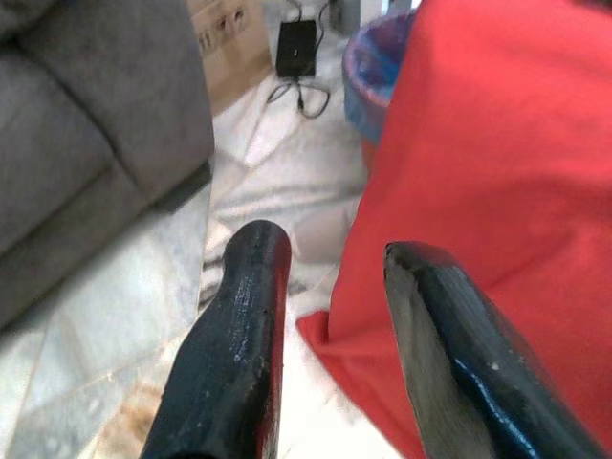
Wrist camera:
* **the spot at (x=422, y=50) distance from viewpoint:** 10.6 in.
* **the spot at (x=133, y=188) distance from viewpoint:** 26.6 in.
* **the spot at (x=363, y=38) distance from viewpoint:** 25.0 in.
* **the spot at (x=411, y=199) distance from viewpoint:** 12.3 in.
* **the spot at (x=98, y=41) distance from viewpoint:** 19.6 in.
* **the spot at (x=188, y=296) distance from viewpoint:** 28.3 in.
